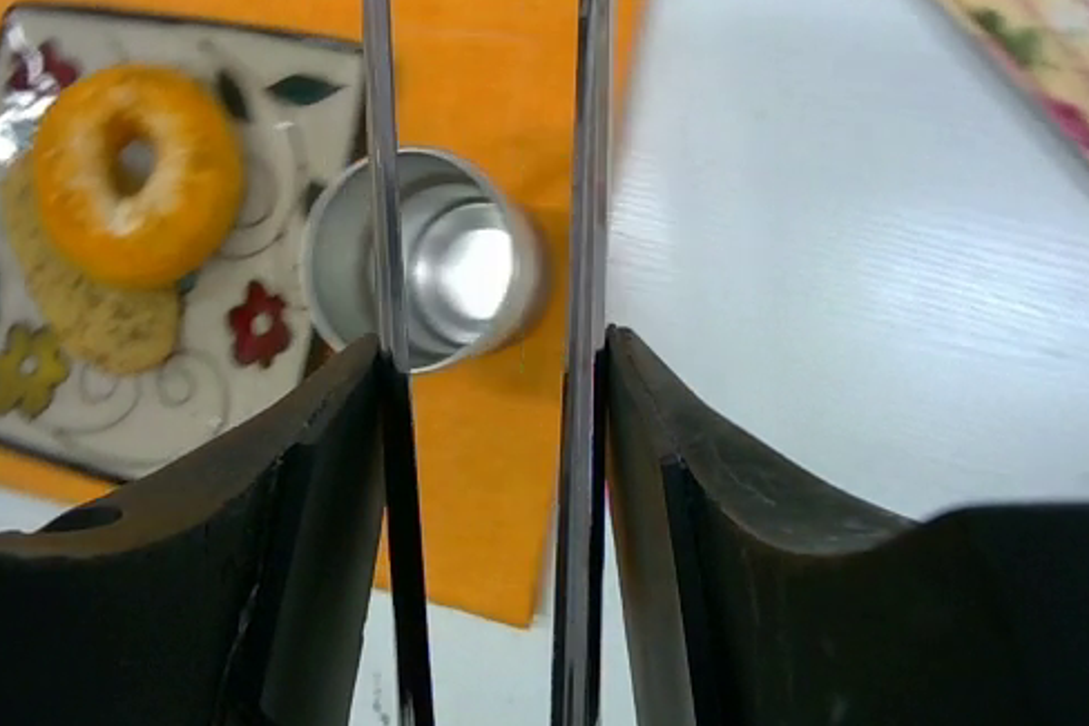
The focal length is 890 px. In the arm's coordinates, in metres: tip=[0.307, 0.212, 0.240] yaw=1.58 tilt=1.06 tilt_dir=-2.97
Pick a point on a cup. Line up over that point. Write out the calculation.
Cup: at (427, 262)
Where the gripper would land: (661, 370)
Error right in the image: about -0.093 m
Error up in the image: about 0.045 m
Image right, in the arm's axes = (cos(yaw), sin(yaw)) = (cos(1.58), sin(1.58)) = (-0.009, 1.000)
Image up, in the arm's axes = (-sin(yaw), cos(yaw)) = (-1.000, -0.009)
Move = error right * image right + error up * image up = -0.093 * (-0.009, 1.000) + 0.045 * (-1.000, -0.009) = (-0.044, -0.093) m
Goal = tip + move = (0.307, 0.212) + (-0.044, -0.093) = (0.263, 0.119) m
Length of the move = sqrt((-0.044)^2 + (-0.093)^2) = 0.103 m
Lined up before the move (within 0.02 m)? 0.103 >= 0.02, so no
